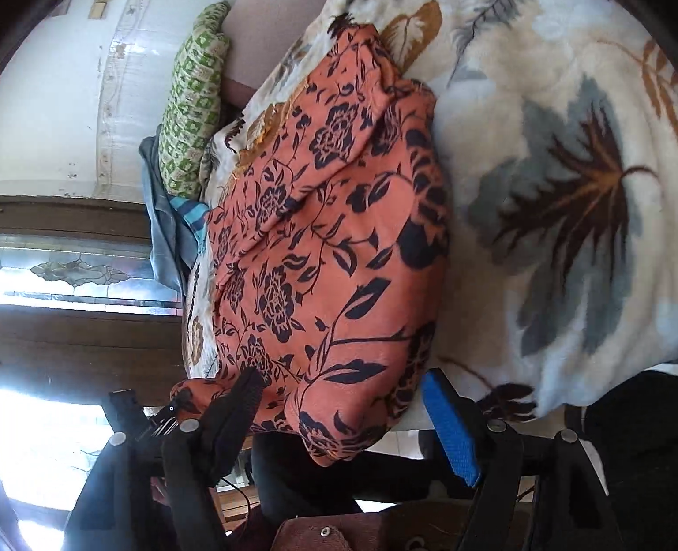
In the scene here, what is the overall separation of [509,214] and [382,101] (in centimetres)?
12.8

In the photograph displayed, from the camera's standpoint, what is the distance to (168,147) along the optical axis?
610 millimetres

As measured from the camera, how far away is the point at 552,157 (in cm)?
10.4

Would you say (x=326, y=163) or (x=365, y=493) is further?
(x=365, y=493)

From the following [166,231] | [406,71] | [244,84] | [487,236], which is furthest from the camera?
[166,231]

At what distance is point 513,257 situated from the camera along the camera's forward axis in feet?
0.391

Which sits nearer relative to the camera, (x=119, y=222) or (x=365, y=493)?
(x=365, y=493)

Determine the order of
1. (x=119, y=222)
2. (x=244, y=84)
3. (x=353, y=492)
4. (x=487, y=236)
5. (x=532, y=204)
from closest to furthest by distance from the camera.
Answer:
(x=532, y=204), (x=487, y=236), (x=353, y=492), (x=244, y=84), (x=119, y=222)

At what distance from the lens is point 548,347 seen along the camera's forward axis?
0.351 ft

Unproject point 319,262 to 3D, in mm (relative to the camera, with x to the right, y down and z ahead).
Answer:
(-16, -11, 220)

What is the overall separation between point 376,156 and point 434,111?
0.242 ft

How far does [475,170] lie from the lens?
123mm

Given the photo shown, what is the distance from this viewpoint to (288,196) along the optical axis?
11.42 inches

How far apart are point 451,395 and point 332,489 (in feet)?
1.289

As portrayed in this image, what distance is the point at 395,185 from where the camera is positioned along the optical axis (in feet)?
0.502

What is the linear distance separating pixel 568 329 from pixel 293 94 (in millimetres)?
422

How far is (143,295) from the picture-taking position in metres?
1.042

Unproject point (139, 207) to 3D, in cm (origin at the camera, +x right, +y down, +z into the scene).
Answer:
(-105.9, -39.0, 113.0)

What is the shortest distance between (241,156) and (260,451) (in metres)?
0.537

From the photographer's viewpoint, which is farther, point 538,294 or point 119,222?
point 119,222

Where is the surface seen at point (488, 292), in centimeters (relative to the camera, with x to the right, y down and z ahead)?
(8.2, 0.8, 13.3)

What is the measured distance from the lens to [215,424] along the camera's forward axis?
6.8 centimetres

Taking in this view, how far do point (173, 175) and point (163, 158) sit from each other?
0.080 metres
